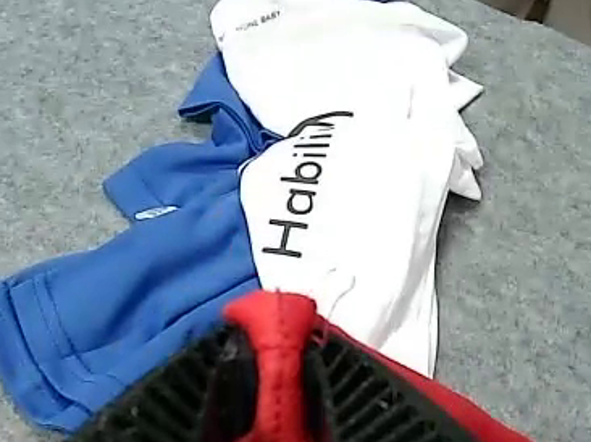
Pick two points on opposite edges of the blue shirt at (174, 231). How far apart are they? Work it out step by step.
Real span ~ 18.7 cm
Endpoints: (9, 392), (273, 136)
Span in the image = sqrt((273 - 9)**2 + (392 - 136)**2) = 368 px
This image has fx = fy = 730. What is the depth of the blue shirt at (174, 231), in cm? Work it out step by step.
Depth = focal length * real span / span in the image = 730 * 18.7 / 368 = 37.1 cm
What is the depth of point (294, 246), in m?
0.342
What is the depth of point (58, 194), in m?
0.397
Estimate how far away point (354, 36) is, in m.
0.434
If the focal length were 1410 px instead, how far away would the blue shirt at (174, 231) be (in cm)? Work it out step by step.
Depth = focal length * real span / span in the image = 1410 * 18.7 / 368 = 71.6 cm
